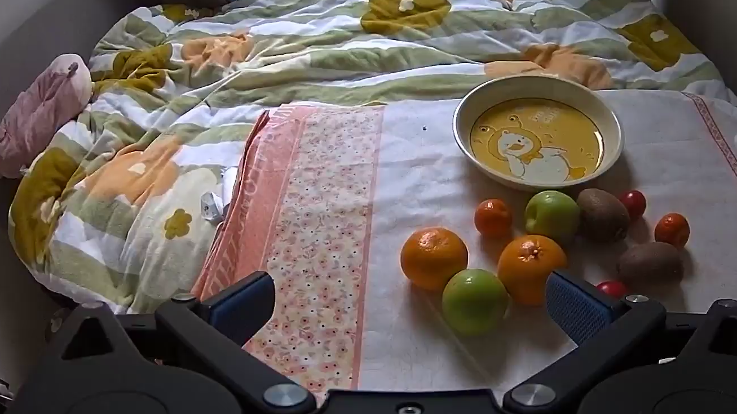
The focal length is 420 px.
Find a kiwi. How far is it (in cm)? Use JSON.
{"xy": [605, 216], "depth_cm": 36.0}
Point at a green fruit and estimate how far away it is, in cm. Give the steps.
Position in the image: (473, 300)
Opposite edges: (441, 302), (507, 302)
Apparent size = 507 - 441 = 66 px
Physical size: about 5.3 cm
Distance = focal length * physical size / apparent size = 420 * 5.3 / 66 = 33.7 cm
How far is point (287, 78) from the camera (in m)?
0.992
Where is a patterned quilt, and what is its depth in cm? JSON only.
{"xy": [107, 221], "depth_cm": 70.8}
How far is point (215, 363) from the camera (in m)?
0.069
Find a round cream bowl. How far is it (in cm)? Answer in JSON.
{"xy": [495, 92], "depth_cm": 53.0}
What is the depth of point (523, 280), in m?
0.329
